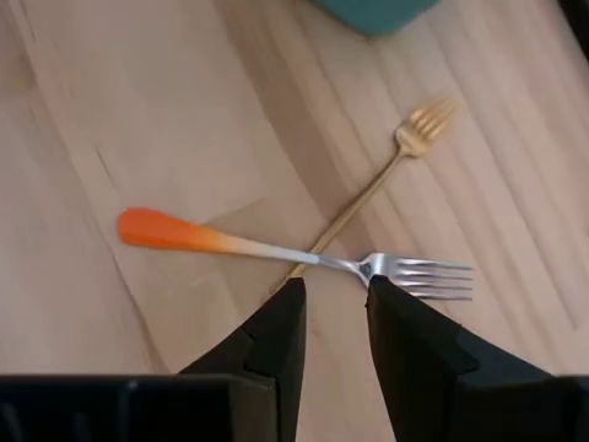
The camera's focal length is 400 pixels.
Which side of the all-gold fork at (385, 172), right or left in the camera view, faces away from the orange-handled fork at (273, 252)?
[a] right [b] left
a
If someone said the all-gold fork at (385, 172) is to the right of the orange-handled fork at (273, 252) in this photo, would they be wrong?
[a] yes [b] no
b
